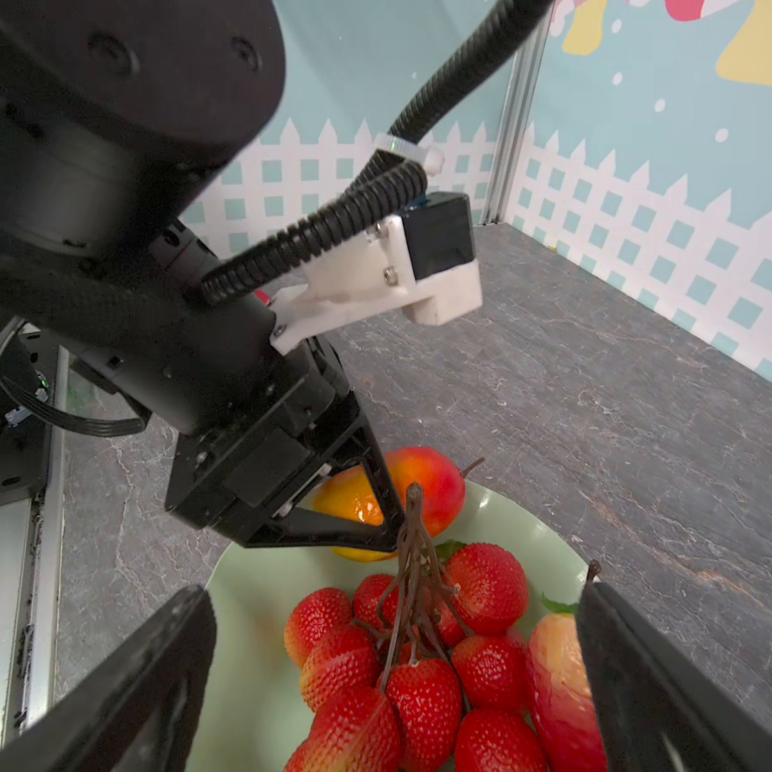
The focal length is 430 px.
1. gripper to the pale green fruit bowl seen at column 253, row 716: go left or go right?
left
2. how far is the pale green fruit bowl in front of gripper along the direction its pointing
6.0 cm
3. vertical offset of the pale green fruit bowl from the tool axis in the gripper's frame?
15.7 cm down
